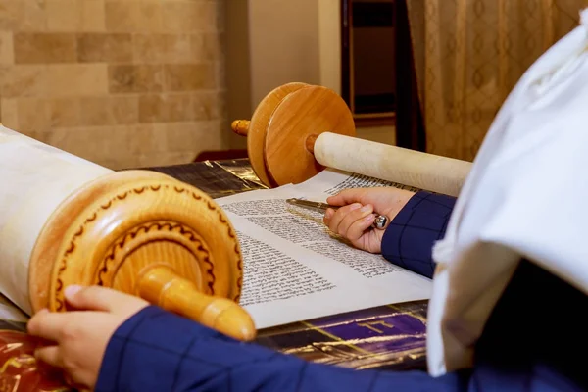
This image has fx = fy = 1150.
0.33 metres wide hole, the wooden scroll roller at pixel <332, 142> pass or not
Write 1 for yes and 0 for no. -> 1
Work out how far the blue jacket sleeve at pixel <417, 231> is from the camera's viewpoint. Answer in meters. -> roughly 1.62 metres
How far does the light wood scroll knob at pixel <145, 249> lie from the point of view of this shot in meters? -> roughly 1.24 metres
